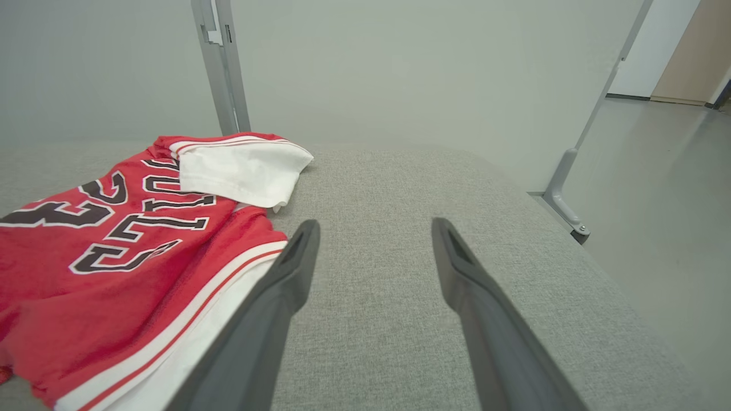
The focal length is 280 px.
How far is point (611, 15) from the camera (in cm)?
66.6
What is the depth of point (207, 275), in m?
0.20
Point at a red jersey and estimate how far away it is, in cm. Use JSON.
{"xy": [115, 273], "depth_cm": 18.6}
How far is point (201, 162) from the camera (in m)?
0.27
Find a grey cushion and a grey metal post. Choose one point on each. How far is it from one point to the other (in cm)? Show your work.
Grey cushion: pixel (399, 182), depth ≈ 35.6 cm
Grey metal post: pixel (220, 62), depth ≈ 60.8 cm
Gap in the image plane ≈ 45.8 cm
Depth gap = 60.8 − 35.6 = 25.2 cm
Straight-line distance = √(gap in the image plane² + depth gap²) = √(45.8² + 25.2²) = 52.3 cm
